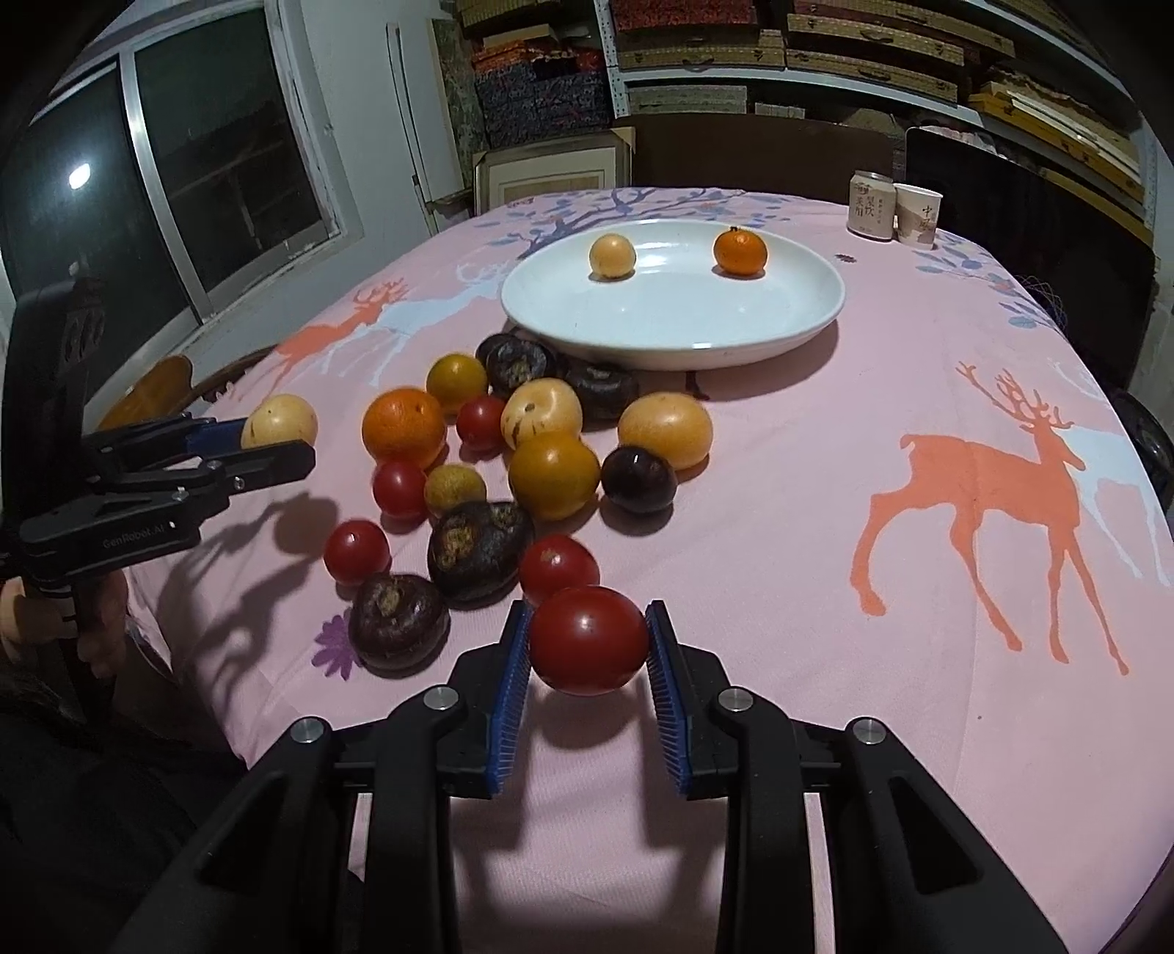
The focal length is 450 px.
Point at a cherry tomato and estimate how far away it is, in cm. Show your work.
Pixel: (588, 634)
Edge pixels: (588, 586), (588, 695)
Size in pixels = 695 - 586 = 109 px
Physical size: about 2.7 cm
Distance = focal length * physical size / size in pixels = 450 * 2.7 / 109 = 11.1 cm
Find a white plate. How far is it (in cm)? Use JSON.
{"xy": [679, 316], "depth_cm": 30.1}
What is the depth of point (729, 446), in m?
0.217
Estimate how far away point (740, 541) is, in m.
0.179
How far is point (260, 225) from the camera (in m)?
1.047
